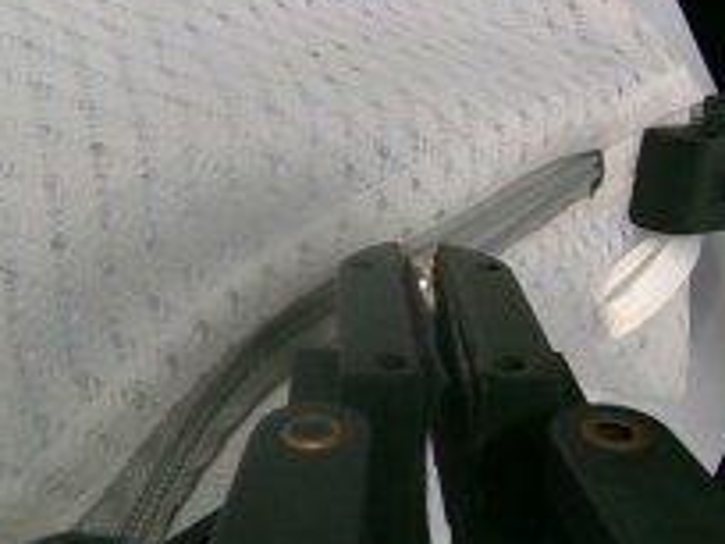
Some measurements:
In this image, which is closer: pixel (218, 51) or pixel (158, 314)? Use a full sentence.
=> Of pixel (218, 51) and pixel (158, 314), the lower depth value goes to pixel (158, 314).
depth of pixel (300, 300)
Use a full sentence.
=> The image puts pixel (300, 300) at a depth of 13.3 cm.
For pixel (467, 496) and pixel (442, 197), which is farther from the camera? Use a full sentence.
=> Of pixel (467, 496) and pixel (442, 197), the one with the larger depth is pixel (442, 197).
Guess how far pixel (321, 112) is from the lens. Use a full sentence.
=> Pixel (321, 112) has a depth from the camera of 15.7 cm.
How far are pixel (673, 510) and pixel (300, 300) from each other? Use a full sentence.
=> A string stretched from pixel (673, 510) to pixel (300, 300) would measure 8.1 cm.
Give me the depth of pixel (673, 510). Use a full sentence.
=> From the lens, pixel (673, 510) is about 6.0 cm away.
I'm wondering how far pixel (321, 112) is from pixel (467, 496). Use a full sentence.
=> A straight line from pixel (467, 496) to pixel (321, 112) would be 9.8 cm long.
how far apart pixel (442, 197) and pixel (158, 314)
Use a full sentence.
=> The actual distance between pixel (442, 197) and pixel (158, 314) is close to 6.2 cm.
